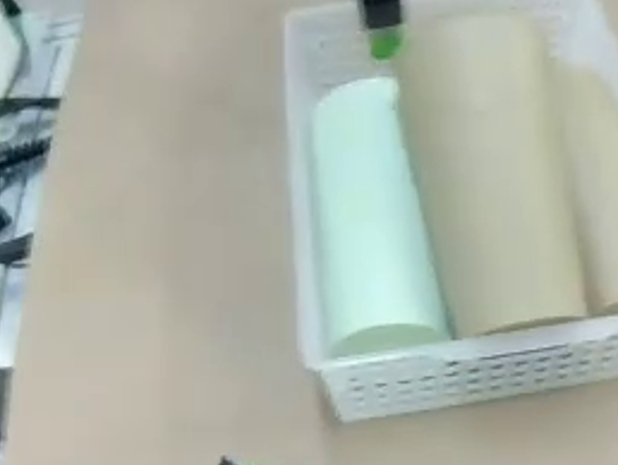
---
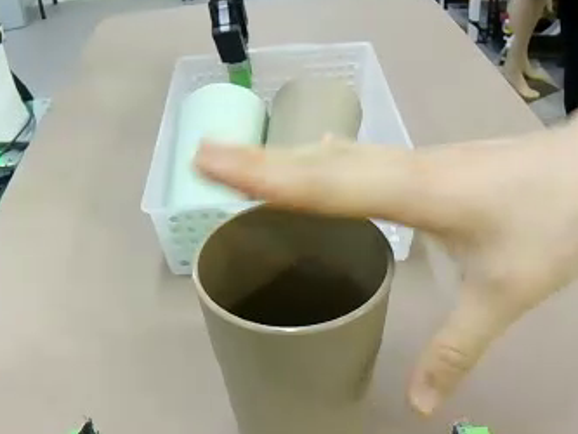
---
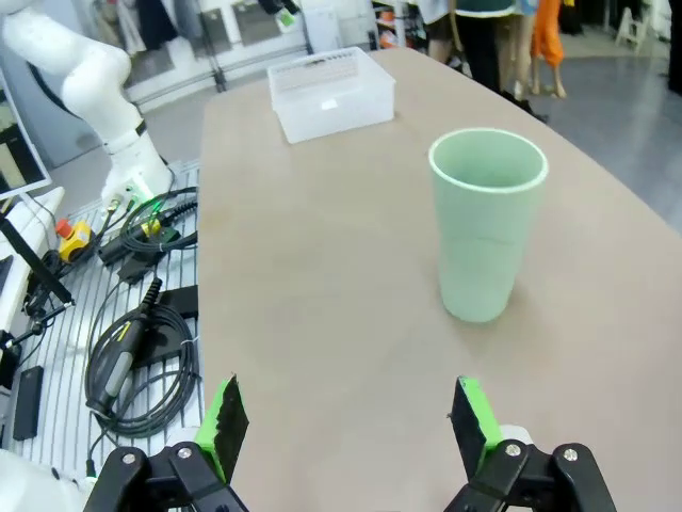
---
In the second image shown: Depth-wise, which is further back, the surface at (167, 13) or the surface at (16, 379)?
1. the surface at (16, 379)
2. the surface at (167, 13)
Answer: 2
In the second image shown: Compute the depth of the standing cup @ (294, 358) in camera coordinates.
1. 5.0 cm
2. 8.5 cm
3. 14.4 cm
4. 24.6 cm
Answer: 4
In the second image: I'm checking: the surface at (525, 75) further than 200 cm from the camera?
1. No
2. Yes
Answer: 2
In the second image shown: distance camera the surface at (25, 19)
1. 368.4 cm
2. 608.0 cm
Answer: 1
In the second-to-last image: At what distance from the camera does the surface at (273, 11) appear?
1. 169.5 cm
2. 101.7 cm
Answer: 2
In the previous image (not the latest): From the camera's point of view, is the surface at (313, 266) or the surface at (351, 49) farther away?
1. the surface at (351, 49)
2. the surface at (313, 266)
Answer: 1
